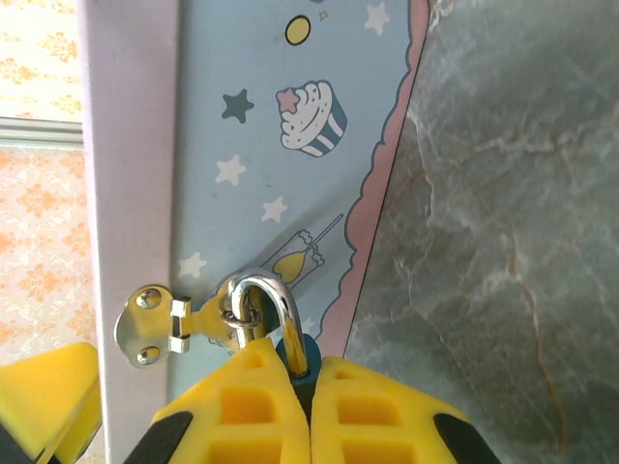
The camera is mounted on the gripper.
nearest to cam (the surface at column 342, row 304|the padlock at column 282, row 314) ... The padlock at column 282, row 314
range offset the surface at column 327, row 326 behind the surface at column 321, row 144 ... 3 centimetres
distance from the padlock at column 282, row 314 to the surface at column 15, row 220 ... 72 centimetres
